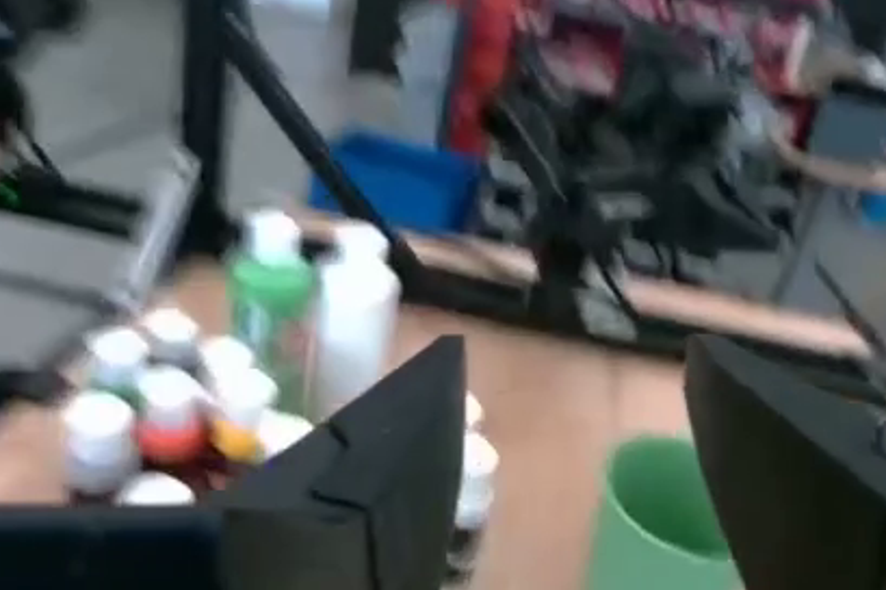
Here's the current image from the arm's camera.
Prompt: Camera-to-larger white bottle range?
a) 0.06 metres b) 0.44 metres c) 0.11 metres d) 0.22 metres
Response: b) 0.44 metres

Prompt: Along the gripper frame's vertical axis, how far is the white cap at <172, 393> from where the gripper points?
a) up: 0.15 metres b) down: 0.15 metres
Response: b) down: 0.15 metres

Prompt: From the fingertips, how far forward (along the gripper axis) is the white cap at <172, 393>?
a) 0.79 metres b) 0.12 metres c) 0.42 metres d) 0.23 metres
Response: d) 0.23 metres

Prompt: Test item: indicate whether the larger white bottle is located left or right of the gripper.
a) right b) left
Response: b) left

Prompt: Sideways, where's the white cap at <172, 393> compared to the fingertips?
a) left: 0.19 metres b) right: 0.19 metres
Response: a) left: 0.19 metres

